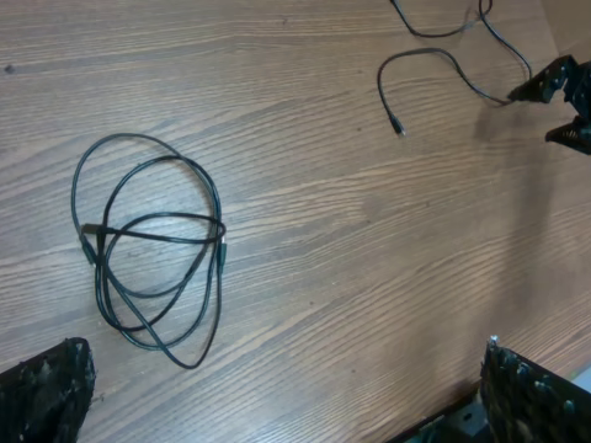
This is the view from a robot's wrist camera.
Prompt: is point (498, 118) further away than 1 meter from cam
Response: no

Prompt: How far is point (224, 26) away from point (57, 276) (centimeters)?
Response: 38.3

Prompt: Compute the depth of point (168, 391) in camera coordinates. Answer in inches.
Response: 17.9

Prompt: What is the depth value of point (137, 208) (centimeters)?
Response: 47.2

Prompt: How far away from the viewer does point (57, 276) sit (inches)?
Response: 17.0

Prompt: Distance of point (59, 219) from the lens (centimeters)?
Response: 44.2

